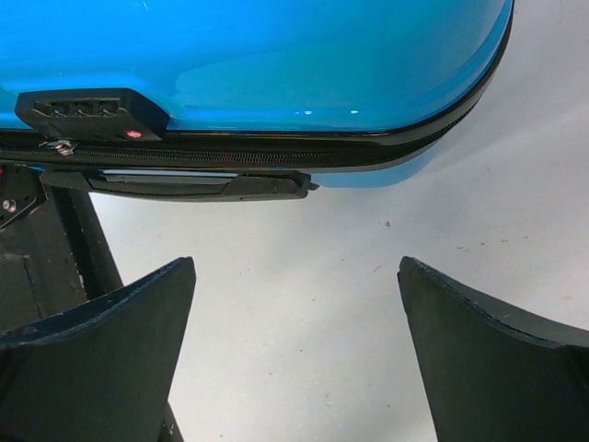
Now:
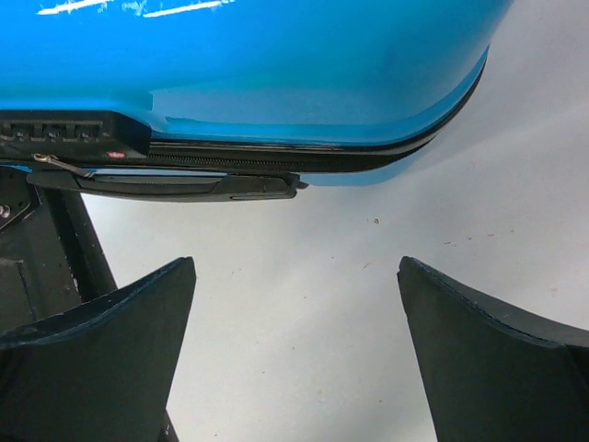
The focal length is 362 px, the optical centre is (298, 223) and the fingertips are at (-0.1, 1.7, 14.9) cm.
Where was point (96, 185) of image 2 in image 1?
[107, 185]
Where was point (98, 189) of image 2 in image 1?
[109, 189]
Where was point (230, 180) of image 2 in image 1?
[241, 181]
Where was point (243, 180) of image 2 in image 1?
[254, 180]
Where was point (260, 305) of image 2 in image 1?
[268, 306]
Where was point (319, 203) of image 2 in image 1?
[330, 205]
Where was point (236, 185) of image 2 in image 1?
[246, 186]
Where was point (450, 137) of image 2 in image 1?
[465, 137]
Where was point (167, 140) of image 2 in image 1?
[182, 130]
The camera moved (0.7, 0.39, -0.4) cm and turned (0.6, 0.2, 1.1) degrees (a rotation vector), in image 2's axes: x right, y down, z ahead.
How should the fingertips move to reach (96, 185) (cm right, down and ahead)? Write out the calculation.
In image 1: (107, 185)
Lens distortion: small
Without the rotation = (107, 185) rotated by (-0.6, -0.2, -1.1) degrees = (105, 192)
Parallax in x = 105 - 96 = 9 px, too small to triangulate
Depth by eye: about 23.4 cm
Right of the camera: about -13.3 cm
Down from the camera: about -2.5 cm
Offset = (right, down, depth) - fingertips = (-13.3, -2.5, 23.4) - (-0.1, 1.7, 14.9) = (-13.2, -4.2, 8.5) cm
If I closed now, would that point be between the fingertips? no
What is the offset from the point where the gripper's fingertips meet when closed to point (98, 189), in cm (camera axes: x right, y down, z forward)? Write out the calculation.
In image 1: (109, 189)
Lens distortion: small
Without the rotation = (109, 189) rotated by (-0.6, -0.2, -1.1) degrees = (107, 196)
Parallax in x = 107 - 98 = 9 px, too small to triangulate
Depth by eye: about 23.6 cm
Right of the camera: about -13.3 cm
Down from the camera: about -2.3 cm
Offset = (right, down, depth) - fingertips = (-13.3, -2.3, 23.6) - (-0.1, 1.7, 14.9) = (-13.2, -4.0, 8.7) cm
If I closed now, would that point be between the fingertips? no
